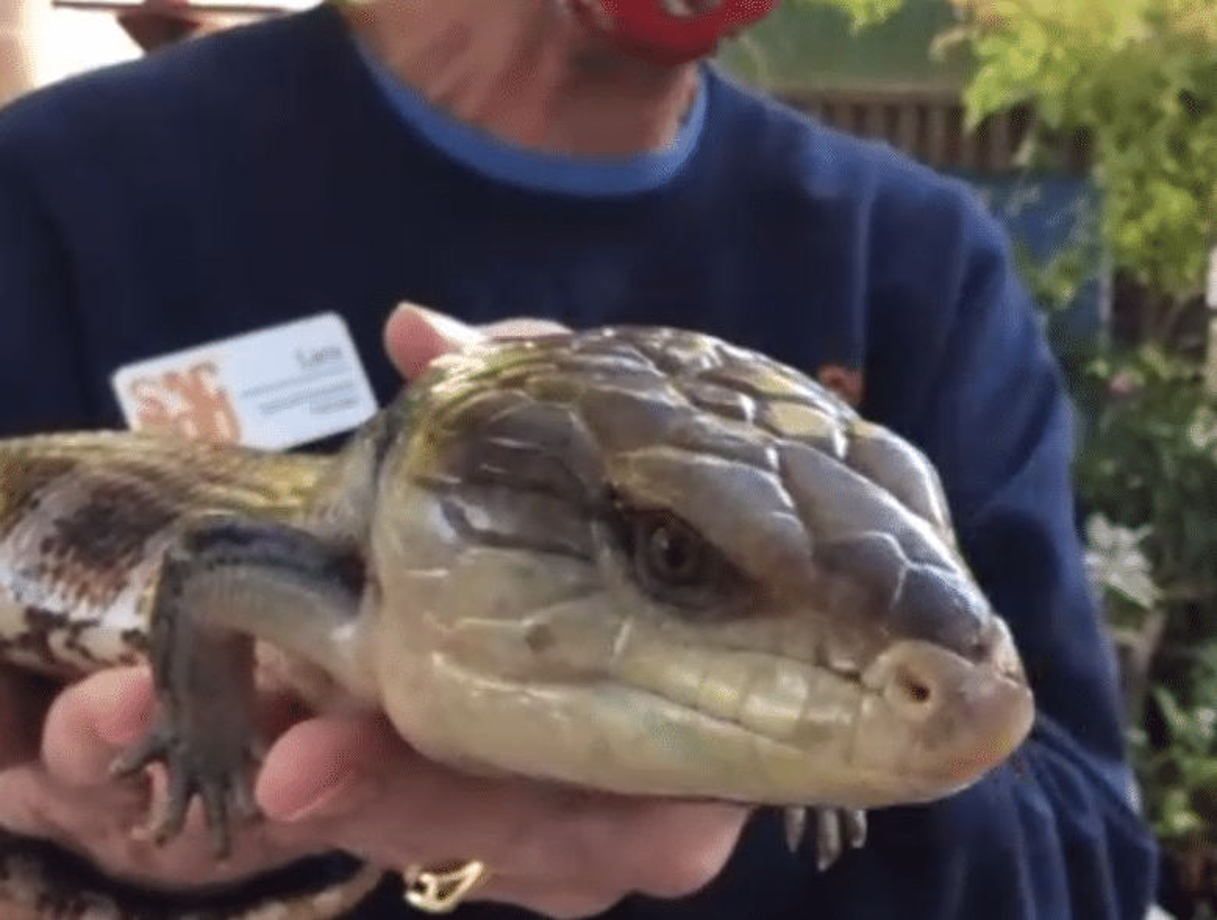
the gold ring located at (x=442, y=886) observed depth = 667 millimetres
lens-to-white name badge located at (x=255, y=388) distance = 853 millimetres
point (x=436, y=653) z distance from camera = 568 millimetres
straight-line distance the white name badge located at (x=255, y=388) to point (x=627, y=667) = 324 millimetres
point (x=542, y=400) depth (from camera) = 575 millimetres
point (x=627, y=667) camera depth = 548 millimetres
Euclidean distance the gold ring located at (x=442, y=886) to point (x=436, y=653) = 112 millimetres
